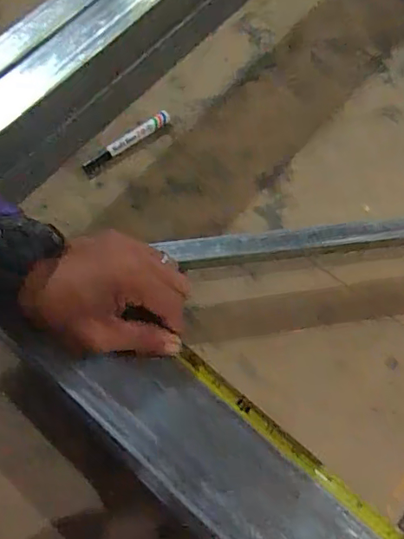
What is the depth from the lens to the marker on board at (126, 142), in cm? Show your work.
Edge pixels: (82, 170), (169, 115)
Real size parallel to the image plane ≈ 13.9 cm
Size in the image = √((169 − 82)² + (170 − 115)²) = 103 px
Focal length ≈ 510 px
Depth = focal length × real size / size in the image = 510 × 13.9 / 103 = 68.8 cm
